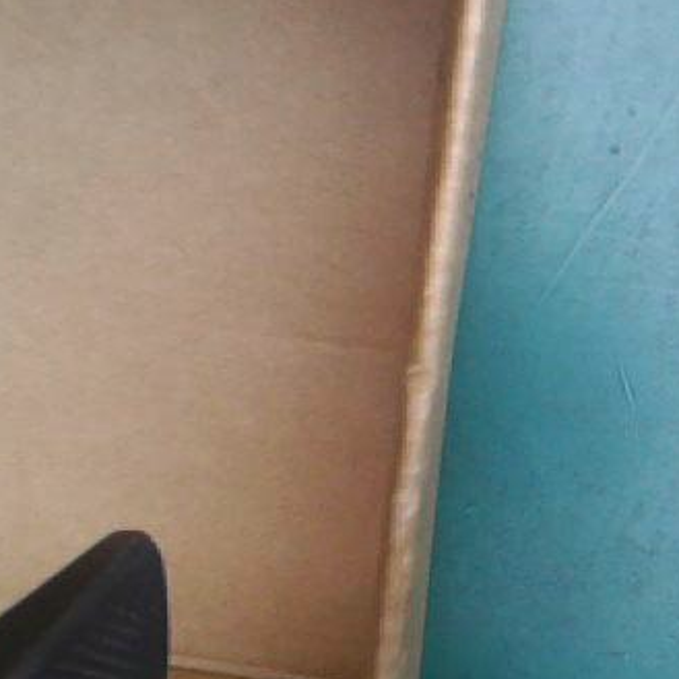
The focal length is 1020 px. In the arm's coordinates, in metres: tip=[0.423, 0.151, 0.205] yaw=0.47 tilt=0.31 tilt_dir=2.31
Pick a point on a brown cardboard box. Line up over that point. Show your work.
Brown cardboard box: at (133, 170)
Where the gripper would land: (485, 443)
Offset right in the picture ≈ -0.085 m
Offset up in the picture ≈ 0.063 m
Picture right, in the arm's axes = (cos(yaw), sin(yaw)) = (cos(0.47), sin(0.47)) = (0.892, 0.453)
Picture up, in the arm's axes = (-sin(yaw), cos(yaw)) = (-0.453, 0.892)
Move = offset right × picture right + offset up × picture up = -0.085 × (0.892, 0.453) + 0.063 × (-0.453, 0.892) = (-0.104, 0.018) m
Target = tip + move = (0.423, 0.151) + (-0.104, 0.018) = (0.319, 0.169) m
Distance to move = √((-0.104)² + 0.018²) = 0.106 m
Lined up to begin with (within 0.02 m)? 0.106 ≥ 0.02, so no
